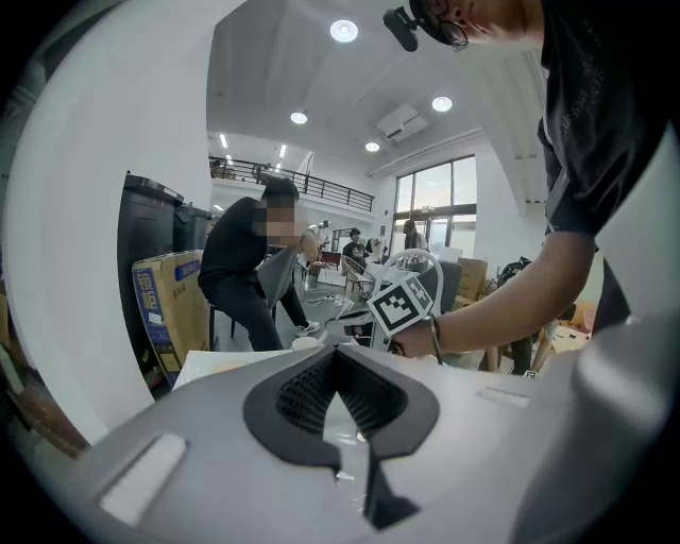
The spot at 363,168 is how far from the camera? The distance between the lens and the spot at 363,168 is 621.2 centimetres.
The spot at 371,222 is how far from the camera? The distance between the lens and the spot at 371,222 is 700.2 centimetres.
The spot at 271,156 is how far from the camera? The distance between the lens and the spot at 271,156 is 512.0 centimetres.
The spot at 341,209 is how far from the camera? The distance between the lens and the spot at 341,209 is 636.2 centimetres.
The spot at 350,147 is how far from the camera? The distance between the lens and the spot at 350,147 is 542.8 centimetres.
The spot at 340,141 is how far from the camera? The distance between the lens and the spot at 340,141 is 521.5 centimetres.
